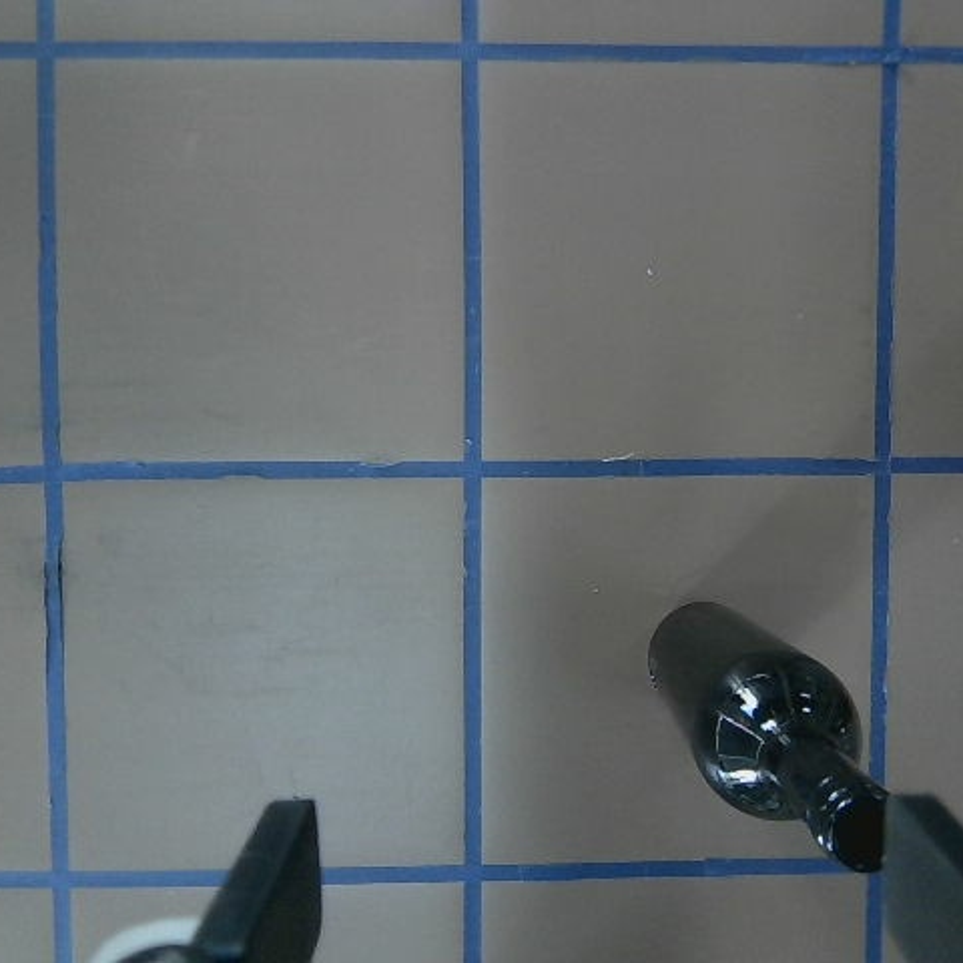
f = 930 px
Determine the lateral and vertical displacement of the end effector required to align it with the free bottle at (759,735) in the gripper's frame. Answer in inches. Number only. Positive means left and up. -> [-3.3, -2.6]
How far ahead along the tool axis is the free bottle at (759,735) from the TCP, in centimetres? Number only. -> 20.8
